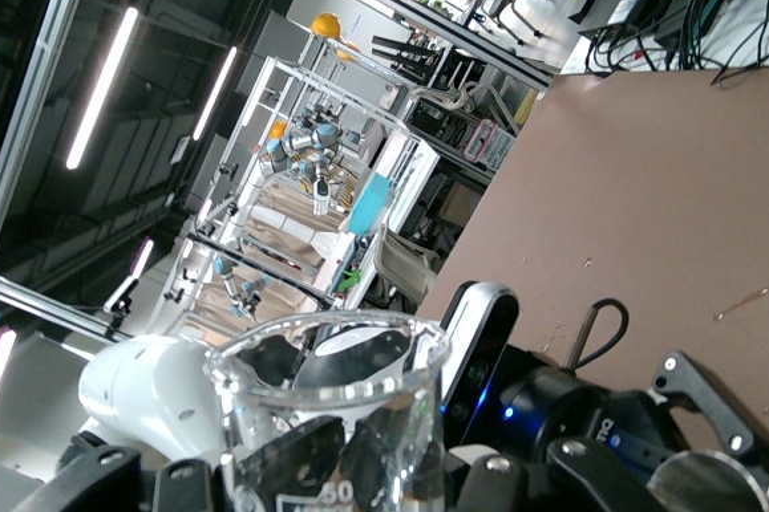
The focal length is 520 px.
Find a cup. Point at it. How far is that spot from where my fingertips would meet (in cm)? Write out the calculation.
Where the fingertips would meet: at (354, 414), depth ≈ 16.4 cm
Cup: at (330, 394), depth ≈ 9.5 cm
Forward = object depth − fingertip depth = 9.5 − 16.4 = -6.9 cm
Right of the fingertips ≈ 0.0 cm
Down from the fingertips ≈ -2.9 cm
Distance = √(forward² + right² + down²) = √((-6.9)² + 0.0² + (-2.9)²) = 7.5 cm
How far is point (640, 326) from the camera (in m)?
0.61
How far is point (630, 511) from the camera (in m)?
0.09
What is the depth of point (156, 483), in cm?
10.3
